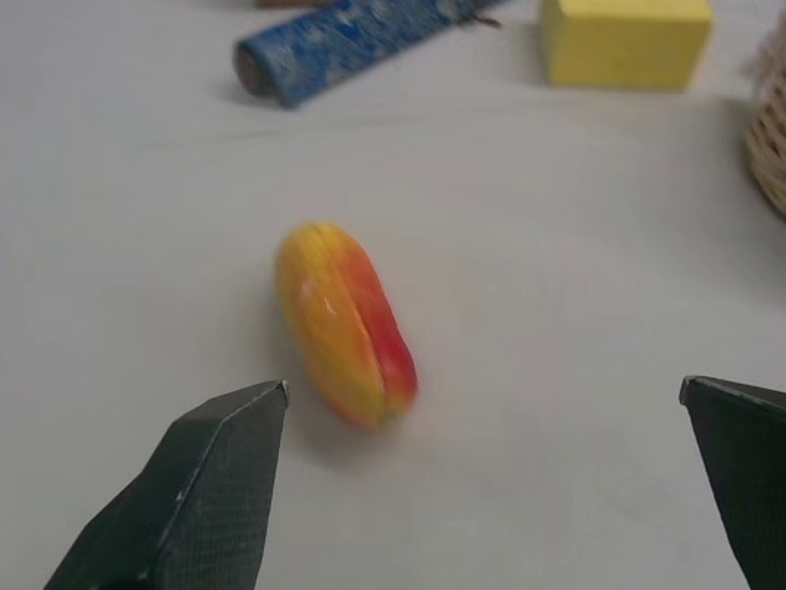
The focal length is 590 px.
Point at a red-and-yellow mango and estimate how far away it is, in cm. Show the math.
Position in the image: (345, 320)
Endpoints: (297, 343), (390, 304)
Span in pixels = sqrt((390 - 297)^2 + (343 - 304)^2) = 101 px
True span ≈ 4.3 cm
Depth = focal length * true span / span in pixels = 590 * 4.3 / 101 = 25.1 cm
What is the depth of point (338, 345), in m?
0.234
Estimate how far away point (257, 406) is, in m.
0.088
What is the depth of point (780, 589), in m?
0.074
